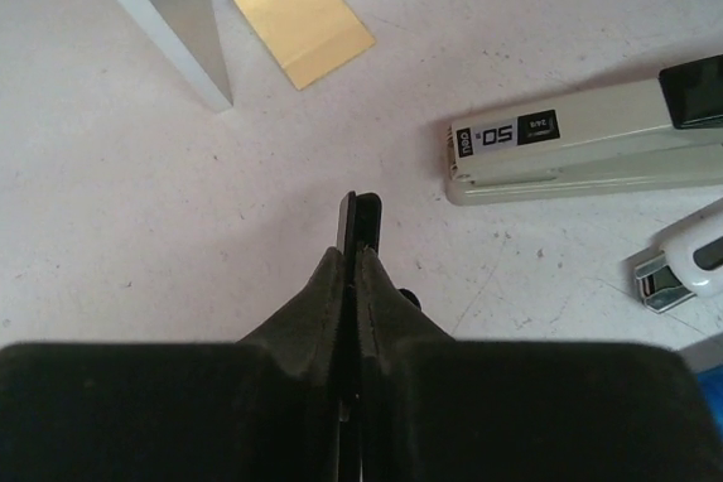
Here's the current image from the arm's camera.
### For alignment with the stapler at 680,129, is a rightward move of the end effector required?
yes

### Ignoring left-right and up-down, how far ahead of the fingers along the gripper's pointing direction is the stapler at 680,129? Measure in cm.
around 5.1 centimeters

